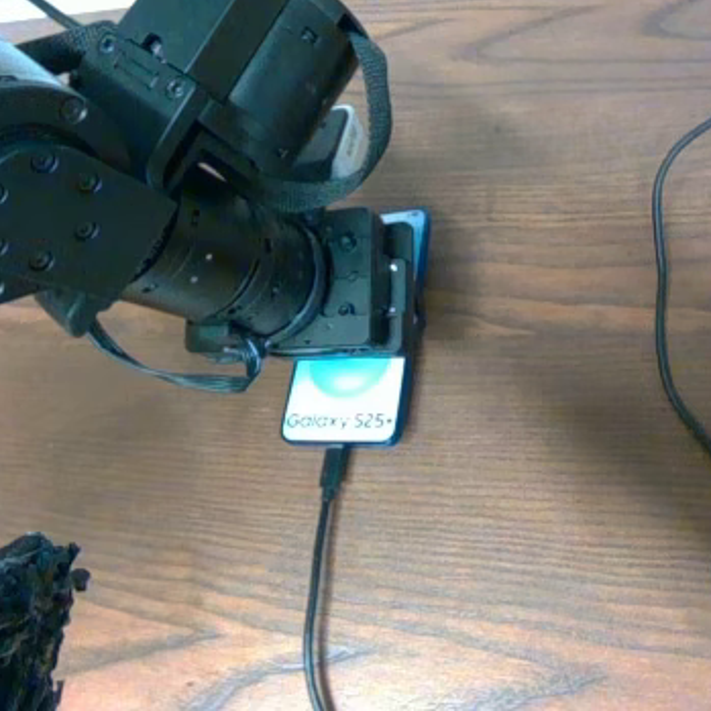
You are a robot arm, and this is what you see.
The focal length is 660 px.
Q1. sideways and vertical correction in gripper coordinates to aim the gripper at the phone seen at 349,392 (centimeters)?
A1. left: 1.5, then down: 11.6

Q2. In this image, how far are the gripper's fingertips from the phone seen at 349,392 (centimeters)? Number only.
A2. 29.2

